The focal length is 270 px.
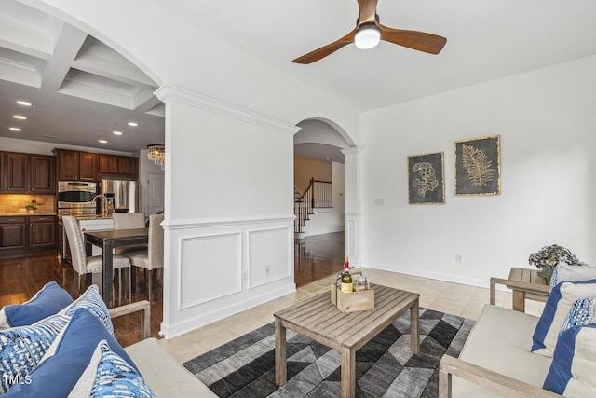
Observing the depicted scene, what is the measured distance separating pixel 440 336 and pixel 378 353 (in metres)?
0.65

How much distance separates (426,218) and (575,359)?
3.56 metres

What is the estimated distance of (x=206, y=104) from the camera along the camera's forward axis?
8.58 feet

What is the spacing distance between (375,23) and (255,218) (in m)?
2.13

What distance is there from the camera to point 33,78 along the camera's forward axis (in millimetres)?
3389

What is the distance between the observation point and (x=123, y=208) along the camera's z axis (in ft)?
22.4

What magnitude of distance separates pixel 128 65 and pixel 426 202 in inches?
172

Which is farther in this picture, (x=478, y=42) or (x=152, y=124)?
(x=152, y=124)

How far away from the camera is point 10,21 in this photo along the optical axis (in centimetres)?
243

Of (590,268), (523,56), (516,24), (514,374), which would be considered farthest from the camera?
(523,56)

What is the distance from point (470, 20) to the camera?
2416 mm

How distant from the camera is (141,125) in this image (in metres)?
5.14

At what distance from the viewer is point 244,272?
296cm

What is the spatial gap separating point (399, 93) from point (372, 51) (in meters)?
1.33

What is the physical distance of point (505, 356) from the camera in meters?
1.29

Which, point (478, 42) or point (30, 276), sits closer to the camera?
point (478, 42)

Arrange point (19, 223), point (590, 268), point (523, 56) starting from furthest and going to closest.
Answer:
point (19, 223) > point (523, 56) > point (590, 268)

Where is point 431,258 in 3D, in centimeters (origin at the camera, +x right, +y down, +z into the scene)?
(202, 90, 411)

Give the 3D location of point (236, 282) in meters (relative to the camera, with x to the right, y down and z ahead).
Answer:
(-0.65, 0.89, 2.87)

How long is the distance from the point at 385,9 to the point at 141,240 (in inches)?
135

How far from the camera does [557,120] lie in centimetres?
323

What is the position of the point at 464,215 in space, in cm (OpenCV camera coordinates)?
(236, 24, 385)

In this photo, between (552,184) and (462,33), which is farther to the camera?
(552,184)
